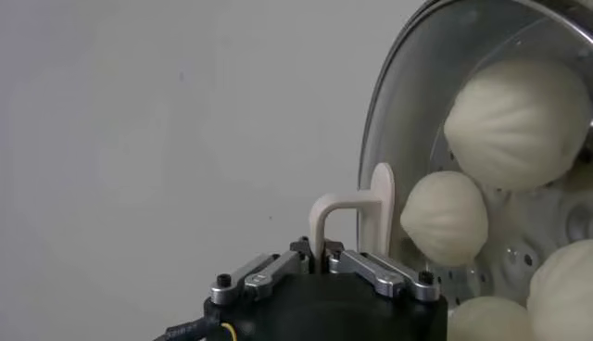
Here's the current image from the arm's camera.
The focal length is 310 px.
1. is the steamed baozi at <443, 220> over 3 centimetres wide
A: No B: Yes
B: Yes
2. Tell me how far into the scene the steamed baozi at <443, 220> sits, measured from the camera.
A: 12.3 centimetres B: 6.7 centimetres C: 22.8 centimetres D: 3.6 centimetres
C: 22.8 centimetres
